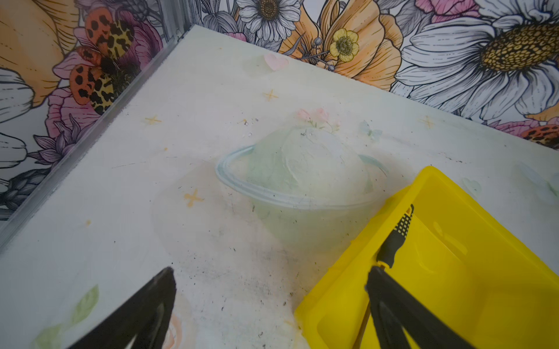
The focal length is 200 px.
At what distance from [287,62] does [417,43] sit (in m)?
0.239

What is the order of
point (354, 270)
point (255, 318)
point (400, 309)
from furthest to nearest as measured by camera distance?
point (255, 318) → point (354, 270) → point (400, 309)

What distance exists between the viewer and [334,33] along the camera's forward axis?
0.376m

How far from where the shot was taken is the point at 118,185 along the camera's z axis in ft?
0.803

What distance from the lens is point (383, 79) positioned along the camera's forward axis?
41.6 centimetres

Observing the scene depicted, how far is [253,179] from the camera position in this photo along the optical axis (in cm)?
27.7

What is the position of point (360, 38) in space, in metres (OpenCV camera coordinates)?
(0.163, -0.234, 0.372)

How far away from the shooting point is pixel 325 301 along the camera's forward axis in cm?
15.8

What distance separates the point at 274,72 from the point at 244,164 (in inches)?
8.20

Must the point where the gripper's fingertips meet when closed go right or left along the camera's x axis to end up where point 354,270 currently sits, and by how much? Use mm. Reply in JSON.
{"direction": "right", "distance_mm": 71}

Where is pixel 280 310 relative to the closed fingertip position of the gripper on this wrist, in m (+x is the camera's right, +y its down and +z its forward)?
(0.007, 0.091, 0.115)

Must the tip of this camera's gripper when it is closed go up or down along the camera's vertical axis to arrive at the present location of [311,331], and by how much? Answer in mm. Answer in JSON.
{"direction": "down", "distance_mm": 65}

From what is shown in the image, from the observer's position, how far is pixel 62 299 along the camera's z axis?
188 mm

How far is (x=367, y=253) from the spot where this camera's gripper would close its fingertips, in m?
0.127

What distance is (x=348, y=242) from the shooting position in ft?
0.835

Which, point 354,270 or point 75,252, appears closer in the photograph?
point 354,270

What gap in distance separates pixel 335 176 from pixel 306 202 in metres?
0.066

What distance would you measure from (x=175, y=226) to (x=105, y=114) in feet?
0.714

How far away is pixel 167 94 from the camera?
0.322 meters

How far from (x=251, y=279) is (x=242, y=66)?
345 mm

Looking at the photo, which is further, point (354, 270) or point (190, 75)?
point (190, 75)

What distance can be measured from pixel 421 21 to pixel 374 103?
0.136m

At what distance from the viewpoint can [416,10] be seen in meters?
0.323

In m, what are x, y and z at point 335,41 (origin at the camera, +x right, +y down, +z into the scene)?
(0.120, -0.237, 0.386)

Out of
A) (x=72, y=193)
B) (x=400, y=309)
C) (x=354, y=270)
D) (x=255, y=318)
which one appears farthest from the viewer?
(x=72, y=193)

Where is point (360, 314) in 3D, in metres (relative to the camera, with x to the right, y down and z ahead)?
(0.096, 0.152, 0.219)

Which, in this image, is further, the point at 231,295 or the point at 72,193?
the point at 72,193
